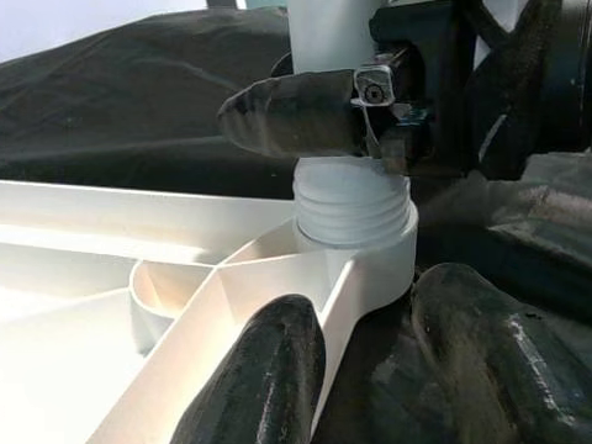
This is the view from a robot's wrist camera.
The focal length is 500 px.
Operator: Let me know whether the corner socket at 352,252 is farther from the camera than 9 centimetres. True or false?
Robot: true
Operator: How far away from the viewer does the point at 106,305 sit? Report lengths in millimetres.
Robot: 204 millimetres
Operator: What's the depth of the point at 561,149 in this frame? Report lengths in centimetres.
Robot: 14.0 centimetres
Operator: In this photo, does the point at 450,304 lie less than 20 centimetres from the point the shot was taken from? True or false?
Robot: true
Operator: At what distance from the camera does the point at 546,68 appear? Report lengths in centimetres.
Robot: 13.0 centimetres
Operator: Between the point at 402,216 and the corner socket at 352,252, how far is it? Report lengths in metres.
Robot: 0.024 metres
